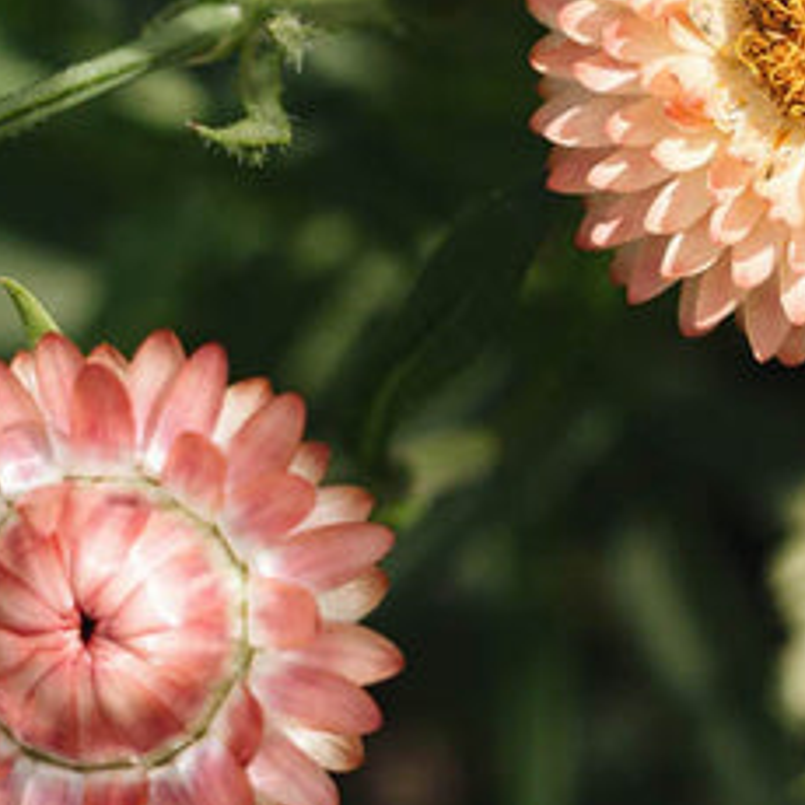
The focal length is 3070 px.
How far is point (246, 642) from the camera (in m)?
0.21
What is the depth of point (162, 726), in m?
0.20
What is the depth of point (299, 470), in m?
0.21
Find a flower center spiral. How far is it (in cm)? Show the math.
Location: (103, 624)
Endpoints: (75, 481), (127, 761)
Size in the image = √((127 − 75)² + (761 − 481)²) = 285 px
Real size ≈ 1.9 cm
Distance = focal length × real size / size in the image = 3070 × 1.9 / 285 = 20.5 cm
